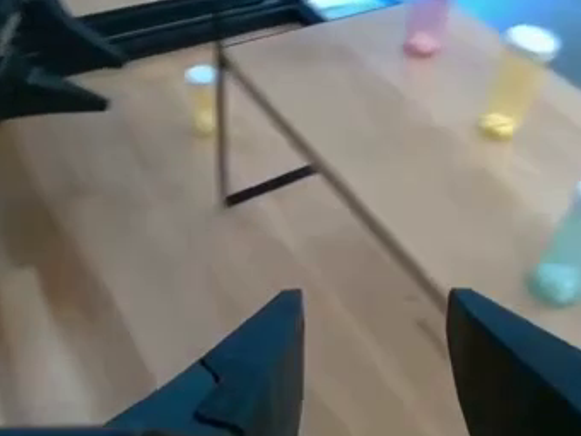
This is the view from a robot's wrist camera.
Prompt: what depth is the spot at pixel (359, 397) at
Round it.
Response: approx. 36cm

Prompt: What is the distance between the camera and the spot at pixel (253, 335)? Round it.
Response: approx. 8cm

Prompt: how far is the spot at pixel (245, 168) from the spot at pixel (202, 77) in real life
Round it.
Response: approx. 10cm

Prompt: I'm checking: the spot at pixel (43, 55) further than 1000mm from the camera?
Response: nope

